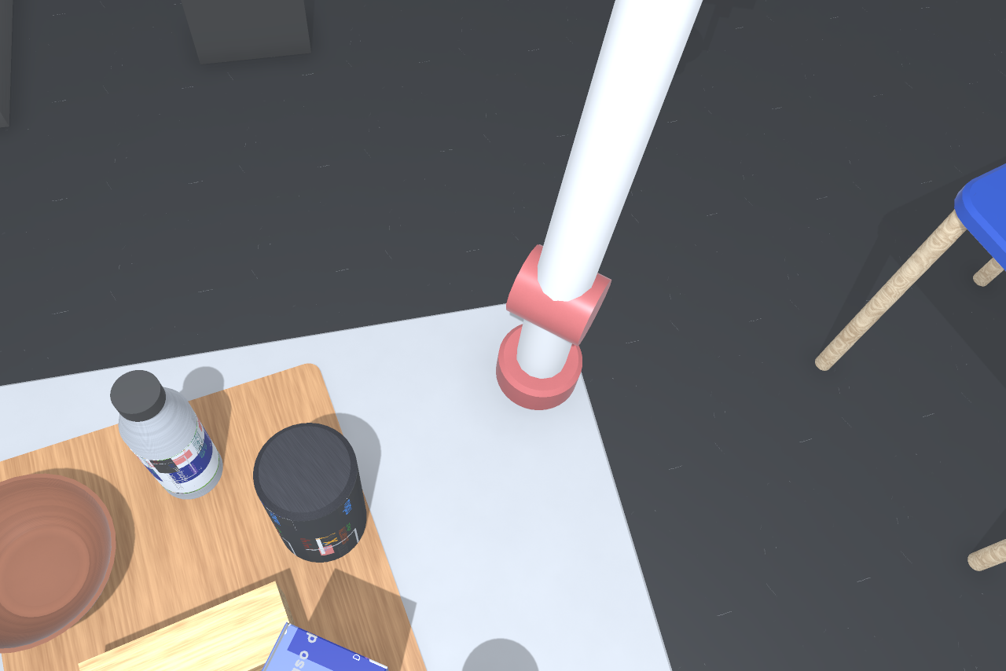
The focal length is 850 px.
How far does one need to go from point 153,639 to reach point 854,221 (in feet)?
4.70

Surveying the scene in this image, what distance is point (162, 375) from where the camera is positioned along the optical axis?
2.298ft

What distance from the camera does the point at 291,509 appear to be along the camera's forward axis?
53.4 centimetres

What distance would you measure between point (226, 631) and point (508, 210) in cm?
108.6

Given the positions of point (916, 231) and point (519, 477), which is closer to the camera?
point (519, 477)

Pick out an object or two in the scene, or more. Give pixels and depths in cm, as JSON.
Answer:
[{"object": "bowl", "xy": [49, 557], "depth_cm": 62.1}, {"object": "can", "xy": [312, 491], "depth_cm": 54.1}]

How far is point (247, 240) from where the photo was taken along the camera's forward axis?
4.824 feet

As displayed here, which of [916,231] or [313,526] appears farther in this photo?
[916,231]

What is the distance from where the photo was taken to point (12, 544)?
0.62m

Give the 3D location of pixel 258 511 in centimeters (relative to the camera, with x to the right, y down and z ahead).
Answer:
(-18.7, 13.5, 65.3)

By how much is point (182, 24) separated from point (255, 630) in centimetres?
146.1

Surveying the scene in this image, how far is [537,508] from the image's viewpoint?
67.6 cm

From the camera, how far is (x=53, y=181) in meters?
1.49

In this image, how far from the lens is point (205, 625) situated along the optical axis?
56.7 cm

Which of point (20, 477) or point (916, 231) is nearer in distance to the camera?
point (20, 477)

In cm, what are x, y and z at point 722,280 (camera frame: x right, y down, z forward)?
(39.0, -9.8, 151.7)

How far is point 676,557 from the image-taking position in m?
1.28

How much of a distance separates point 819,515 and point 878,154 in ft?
2.54
